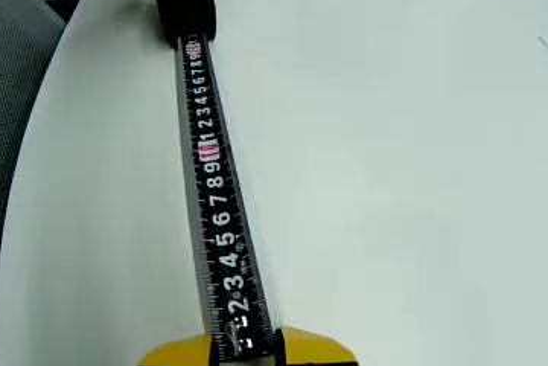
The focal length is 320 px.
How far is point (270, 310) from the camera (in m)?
0.134
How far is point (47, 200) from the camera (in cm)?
17.2
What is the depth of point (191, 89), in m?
0.198
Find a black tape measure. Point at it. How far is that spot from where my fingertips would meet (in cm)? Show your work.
Where the fingertips would meet: pixel (258, 329), depth ≈ 12.5 cm
Black tape measure: pixel (229, 273), depth ≈ 13.2 cm
Ahead = object depth − fingertip depth = 13.2 − 12.5 = 0.7 cm
Right of the fingertips ≈ -1.2 cm
Down from the fingertips ≈ -2.3 cm
Straight-line distance = √(ahead² + right² + down²) = √(0.7² + (-1.2)² + (-2.3)²) = 2.7 cm
